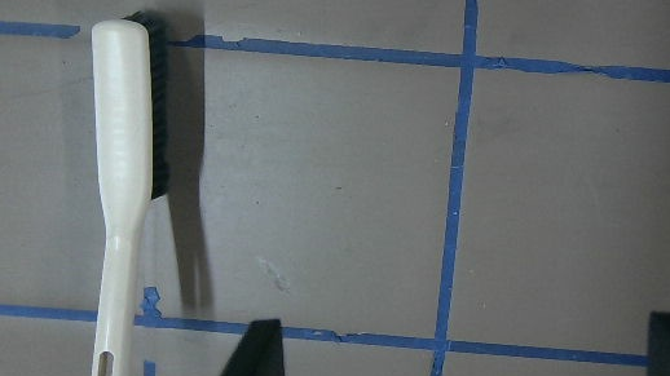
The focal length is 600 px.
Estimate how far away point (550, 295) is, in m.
0.496
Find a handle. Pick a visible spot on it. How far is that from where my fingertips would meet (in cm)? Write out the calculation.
Where the fingertips would meet: pixel (460, 330), depth ~ 16.0 cm
Handle: pixel (119, 281), depth ~ 42.7 cm
Forward = object depth - fingertip depth = 42.7 - 16.0 = 26.7 cm
Right of the fingertips ~ -22.3 cm
Down from the fingertips ~ 6.2 cm
Total distance = sqrt(forward**2 + right**2 + down**2) = sqrt(26.7**2 + (-22.3)**2 + 6.2**2) = 35.3 cm
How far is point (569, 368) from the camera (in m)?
0.507
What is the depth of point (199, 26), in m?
0.464
